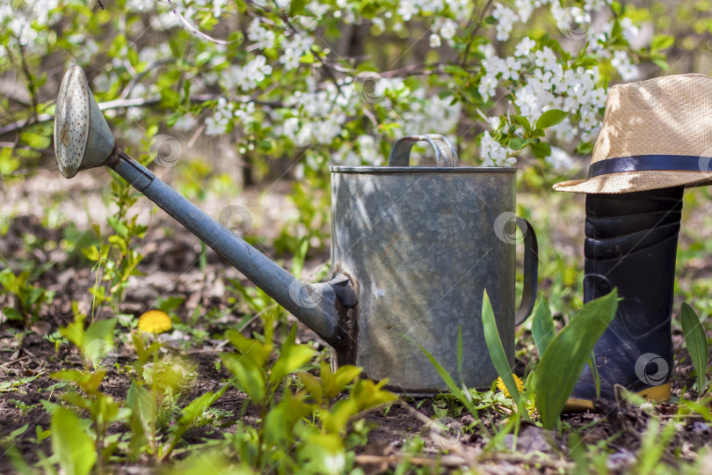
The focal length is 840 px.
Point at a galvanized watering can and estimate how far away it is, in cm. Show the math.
Pixel: (374, 252)
Edges: (54, 136), (529, 312)
Span in the image = sqrt((529 - 54)^2 + (312 - 136)^2) = 507 px
Actual span ≈ 65.7 cm
Distance = focal length * actual span / span in the image = 840 * 65.7 / 507 = 108.9 cm
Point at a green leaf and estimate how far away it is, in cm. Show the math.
Pixel: (570, 356)
Edges: (539, 412), (614, 289)
Span in the image = sqrt((614 - 539)^2 + (412 - 289)^2) = 144 px
Actual span ≈ 15.8 cm
Distance = focal length * actual span / span in the image = 840 * 15.8 / 144 = 92.2 cm
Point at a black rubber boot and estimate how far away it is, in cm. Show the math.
Pixel: (641, 289)
Edges: (613, 400), (637, 193)
Span in the image = sqrt((637 - 613)^2 + (400 - 193)^2) = 208 px
Actual span ≈ 26.1 cm
Distance = focal length * actual span / span in the image = 840 * 26.1 / 208 = 105.4 cm
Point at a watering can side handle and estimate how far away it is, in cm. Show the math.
Pixel: (528, 271)
Edges: (522, 323), (530, 222)
Span in the image = sqrt((530 - 522)^2 + (323 - 222)^2) = 101 px
Actual span ≈ 14.0 cm
Distance = focal length * actual span / span in the image = 840 * 14.0 / 101 = 116.4 cm
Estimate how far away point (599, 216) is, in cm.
105.9
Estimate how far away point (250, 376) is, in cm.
86.6
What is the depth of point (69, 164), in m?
0.994
